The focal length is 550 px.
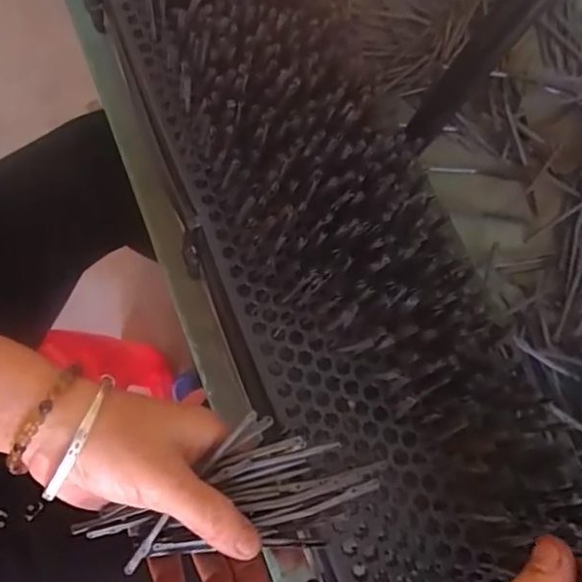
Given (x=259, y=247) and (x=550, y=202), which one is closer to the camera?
(x=259, y=247)

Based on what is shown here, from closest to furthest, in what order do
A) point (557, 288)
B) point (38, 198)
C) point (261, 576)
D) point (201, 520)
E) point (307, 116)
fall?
point (201, 520) → point (261, 576) → point (307, 116) → point (557, 288) → point (38, 198)

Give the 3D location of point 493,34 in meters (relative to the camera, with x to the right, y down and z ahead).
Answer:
(0.092, -0.121, 0.270)

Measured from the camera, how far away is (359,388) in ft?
1.018

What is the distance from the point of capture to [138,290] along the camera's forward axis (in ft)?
3.085

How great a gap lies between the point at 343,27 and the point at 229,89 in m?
0.085

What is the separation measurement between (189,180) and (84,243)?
321 millimetres

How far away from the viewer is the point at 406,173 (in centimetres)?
32.5

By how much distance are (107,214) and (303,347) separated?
355 mm

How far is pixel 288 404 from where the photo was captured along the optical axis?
29.9cm

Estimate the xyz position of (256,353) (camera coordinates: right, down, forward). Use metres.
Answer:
(-0.021, 0.033, 0.304)

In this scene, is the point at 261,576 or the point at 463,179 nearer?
the point at 261,576

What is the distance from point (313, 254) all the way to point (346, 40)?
0.447ft

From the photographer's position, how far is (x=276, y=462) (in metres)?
0.281

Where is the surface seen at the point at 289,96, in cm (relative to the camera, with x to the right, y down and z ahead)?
(-0.3, -11.3, 31.6)

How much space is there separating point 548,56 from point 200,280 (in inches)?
14.28

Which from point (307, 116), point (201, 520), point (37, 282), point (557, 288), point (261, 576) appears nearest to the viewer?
point (201, 520)

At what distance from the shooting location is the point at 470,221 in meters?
0.444

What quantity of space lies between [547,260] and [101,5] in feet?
1.264

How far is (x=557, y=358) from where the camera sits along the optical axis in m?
0.415

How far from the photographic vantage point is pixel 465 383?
28.5 centimetres

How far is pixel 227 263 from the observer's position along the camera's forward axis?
1.028 feet

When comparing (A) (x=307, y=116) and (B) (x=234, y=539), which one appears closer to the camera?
(B) (x=234, y=539)
